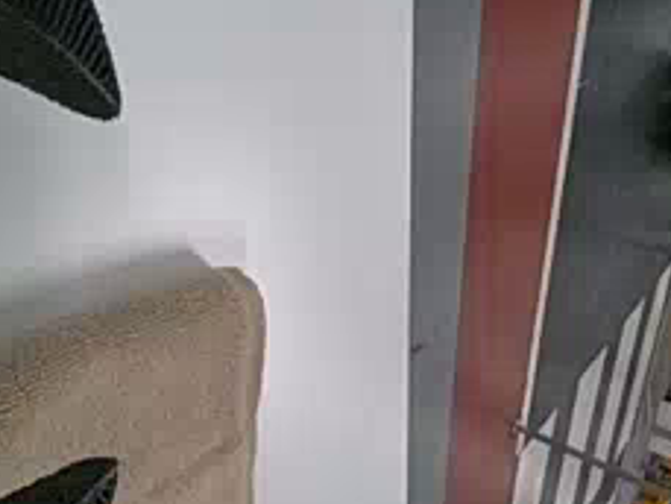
Of the point at (367, 420) and the point at (247, 435), the one with the larger depth is the point at (367, 420).
The point at (247, 435) lies at a distance from the towel at (194, 420) of about 43 mm.
The point at (186, 473) has a depth from the camera of 351 mm.
